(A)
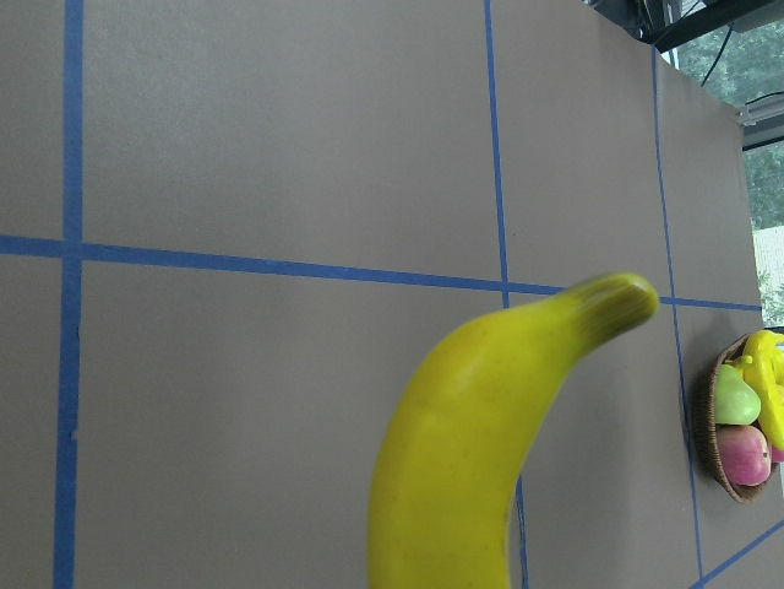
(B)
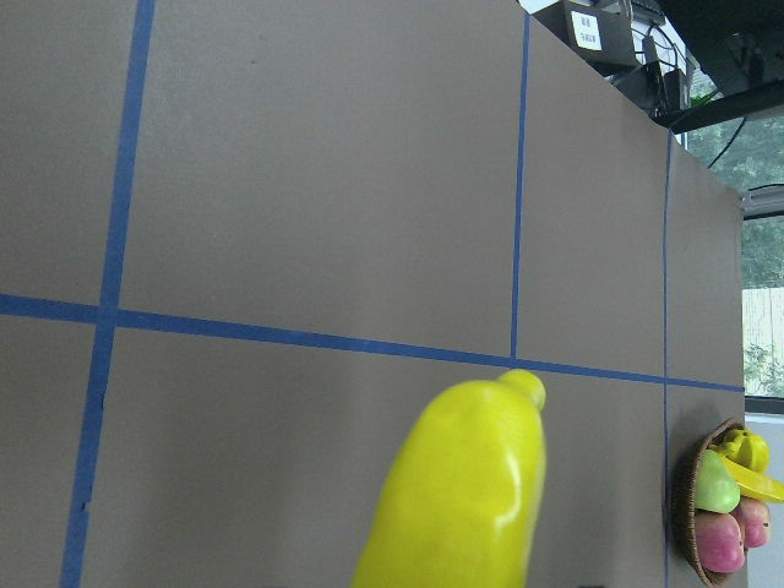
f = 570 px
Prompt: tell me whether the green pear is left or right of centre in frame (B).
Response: Right.

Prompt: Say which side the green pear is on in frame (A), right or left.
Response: Right.

